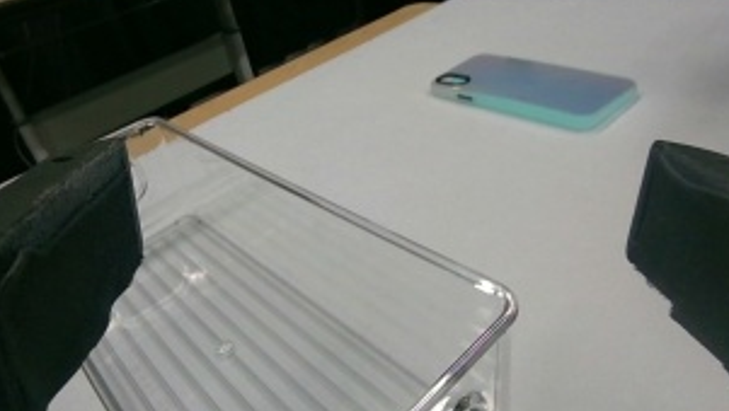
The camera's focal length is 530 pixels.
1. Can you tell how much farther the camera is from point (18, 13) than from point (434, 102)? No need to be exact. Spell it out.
four hundred ninety-two millimetres
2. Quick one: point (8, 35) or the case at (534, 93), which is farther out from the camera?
point (8, 35)
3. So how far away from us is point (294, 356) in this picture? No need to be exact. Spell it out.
two hundred thirty-six millimetres
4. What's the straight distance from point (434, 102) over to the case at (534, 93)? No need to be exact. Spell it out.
eighty millimetres
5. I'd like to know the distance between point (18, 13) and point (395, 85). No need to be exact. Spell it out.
eight hundred forty-five millimetres
